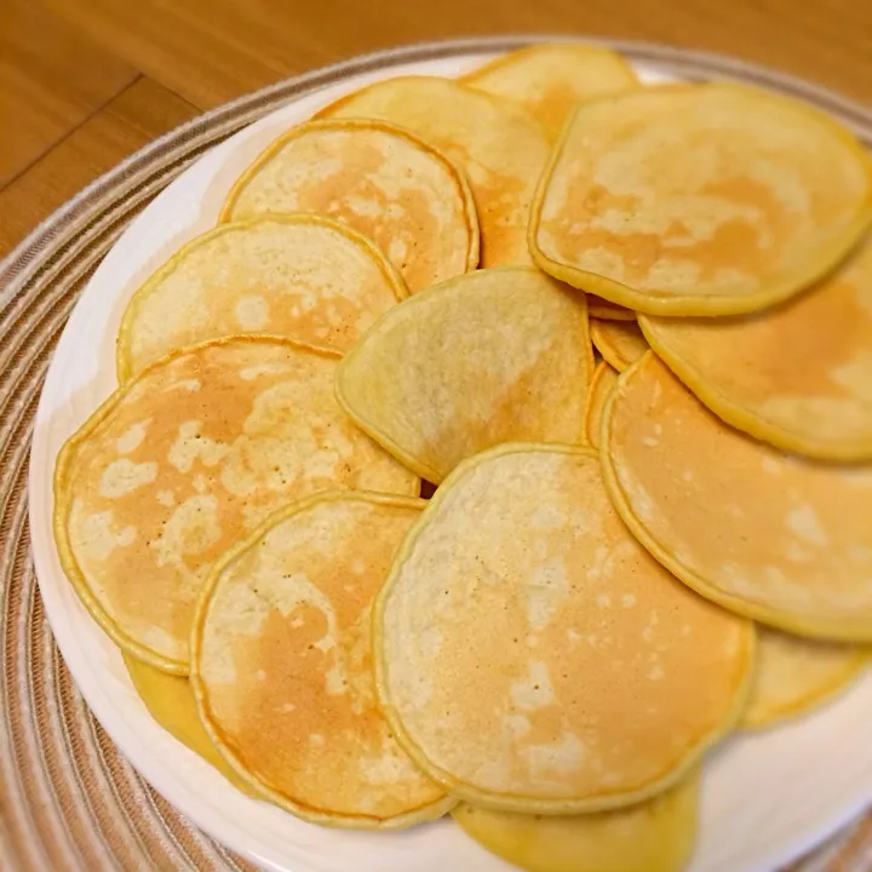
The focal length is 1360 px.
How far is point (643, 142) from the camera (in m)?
0.395
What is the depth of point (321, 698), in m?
0.350
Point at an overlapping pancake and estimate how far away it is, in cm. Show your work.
Pixel: (548, 643)
Edge pixels: (420, 520), (682, 774)
Size in the image = √((682 - 420)² + (774 - 520)²) = 365 px
Physical size ≈ 9.3 cm
Distance from the camera = focal length · physical size / size in the image = 1360 · 9.3 / 365 = 34.7 cm
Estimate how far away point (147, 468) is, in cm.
38.0
